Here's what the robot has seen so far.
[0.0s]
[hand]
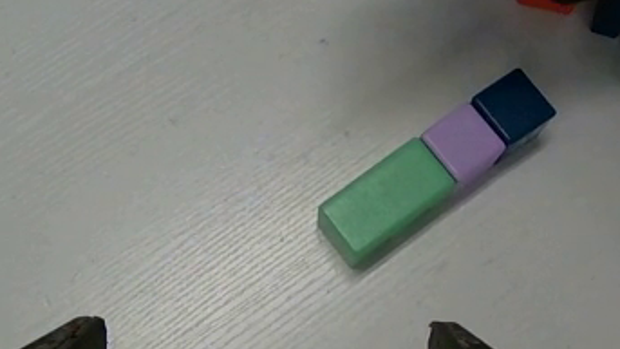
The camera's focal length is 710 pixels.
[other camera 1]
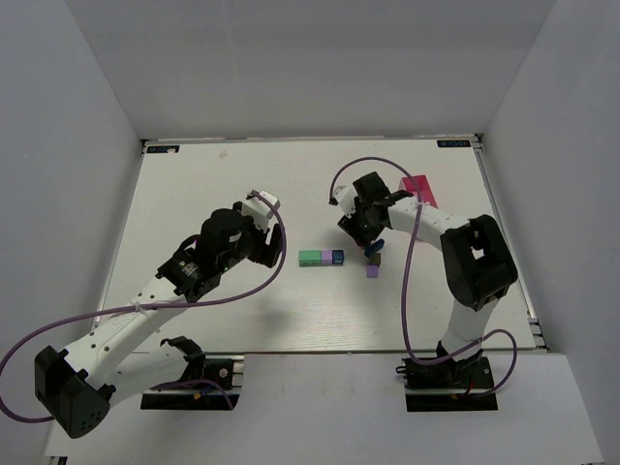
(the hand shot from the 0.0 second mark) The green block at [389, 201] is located 19.1 centimeters from the end effector's fingertips.
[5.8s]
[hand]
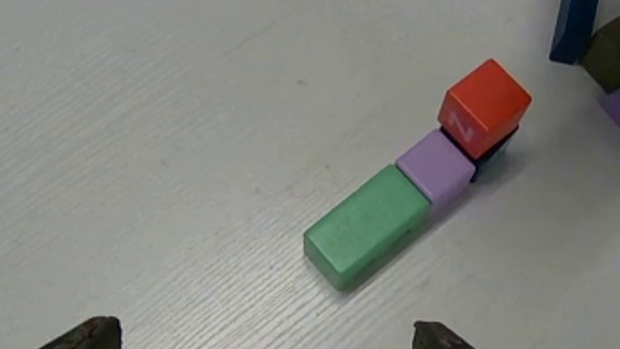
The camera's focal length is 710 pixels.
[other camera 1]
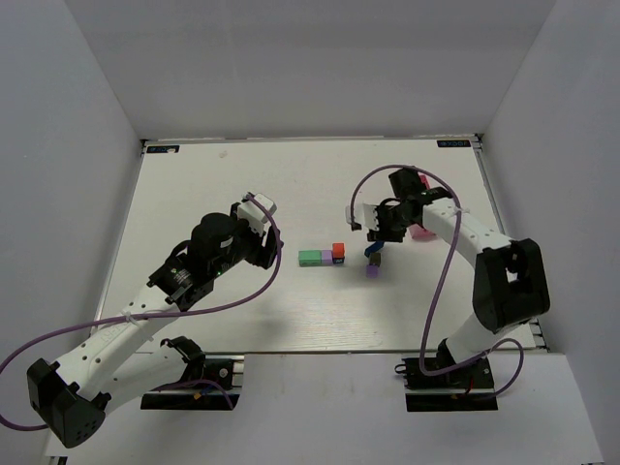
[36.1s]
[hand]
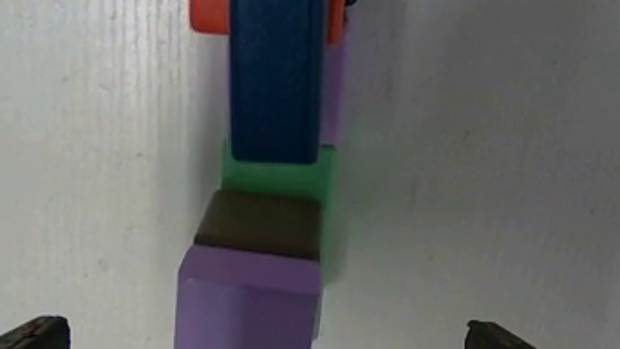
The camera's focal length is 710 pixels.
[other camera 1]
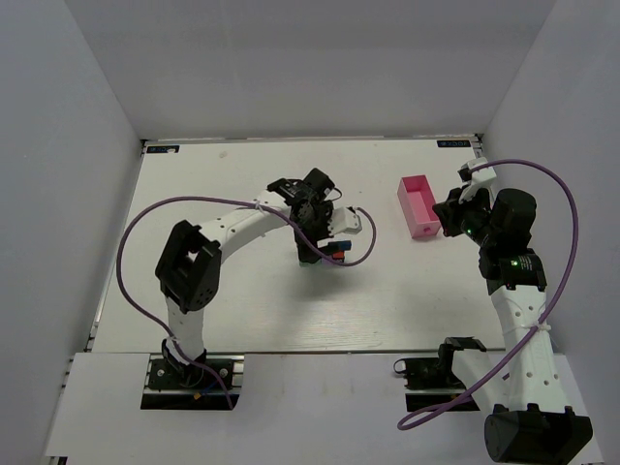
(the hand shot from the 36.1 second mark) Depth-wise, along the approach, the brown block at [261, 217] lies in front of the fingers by 3.3 centimeters.
